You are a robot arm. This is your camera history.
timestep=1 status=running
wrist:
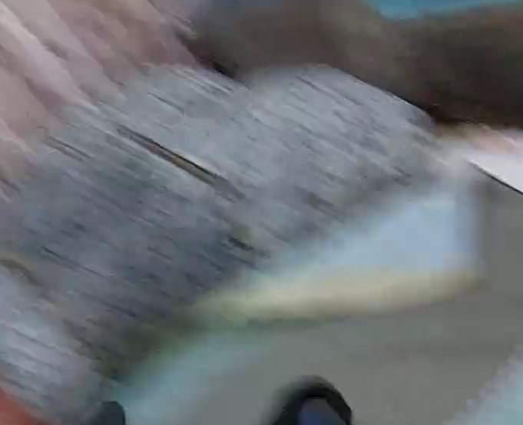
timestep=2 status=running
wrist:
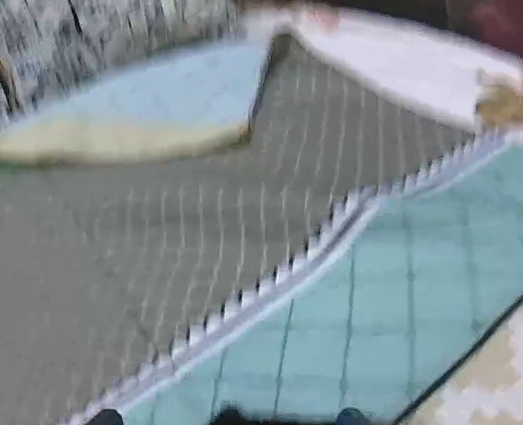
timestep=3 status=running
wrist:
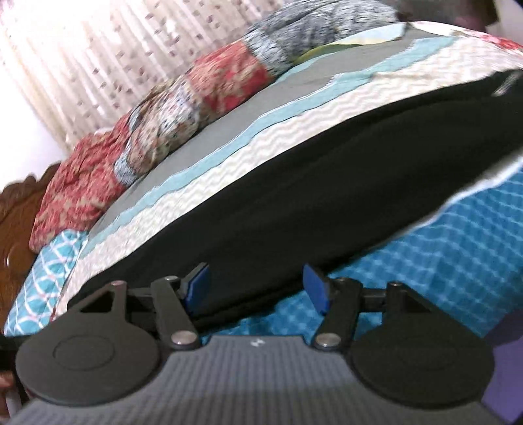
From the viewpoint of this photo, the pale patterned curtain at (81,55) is 96.2 centimeters away.
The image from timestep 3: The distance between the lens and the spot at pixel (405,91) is 27.4 centimeters.
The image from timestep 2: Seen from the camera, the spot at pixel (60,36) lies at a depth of 40.6 centimeters.
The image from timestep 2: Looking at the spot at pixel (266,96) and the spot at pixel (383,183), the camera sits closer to the spot at pixel (383,183).
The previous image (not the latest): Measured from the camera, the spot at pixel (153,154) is 34.5 centimeters away.
